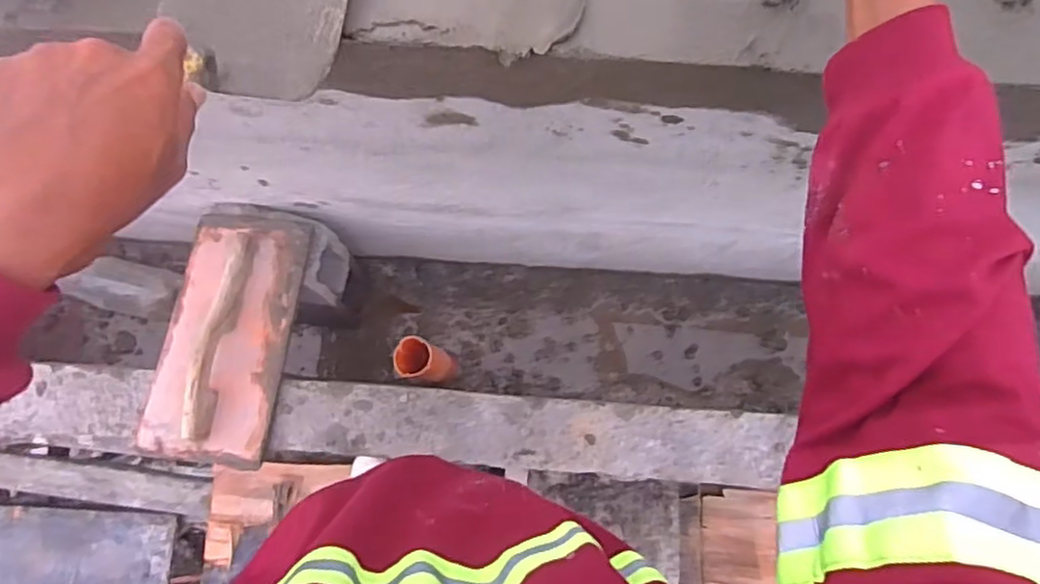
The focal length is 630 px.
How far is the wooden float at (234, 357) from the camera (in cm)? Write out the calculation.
Opposite edges: (256, 217), (196, 460)
Actual size ≈ 33.5 cm
Size in the image = √((256 − 196)² + (460 − 217)²) = 250 px
Depth = focal length × actual size ÷ size in the image = 630 × 33.5 ÷ 250 = 84.4 cm
